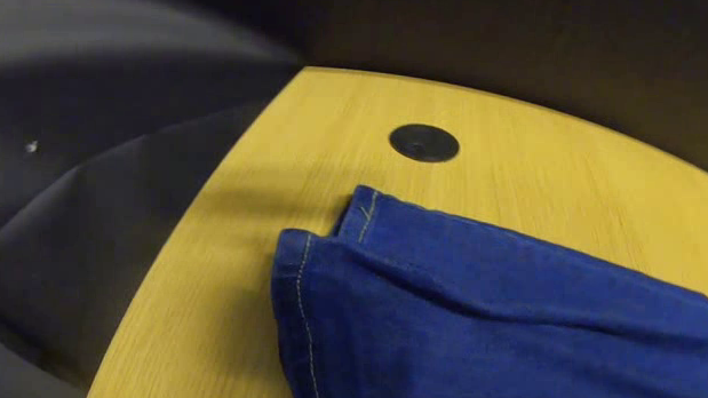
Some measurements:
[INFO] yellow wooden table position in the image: column 169, row 397
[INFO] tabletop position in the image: column 535, row 173
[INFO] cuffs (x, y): column 307, row 307
